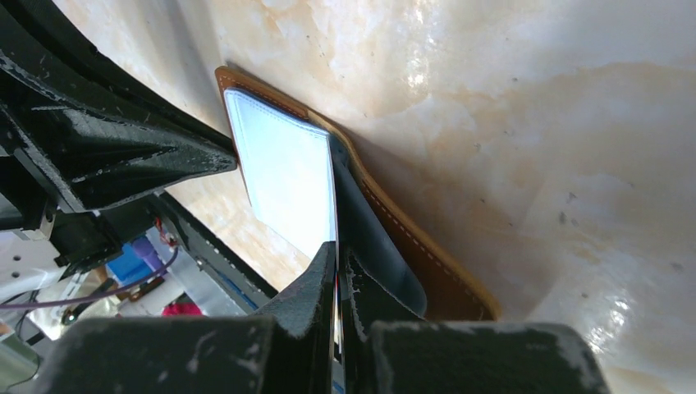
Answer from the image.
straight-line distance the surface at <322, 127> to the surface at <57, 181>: 13 cm
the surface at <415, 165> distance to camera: 12 cm
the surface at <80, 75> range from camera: 15 cm
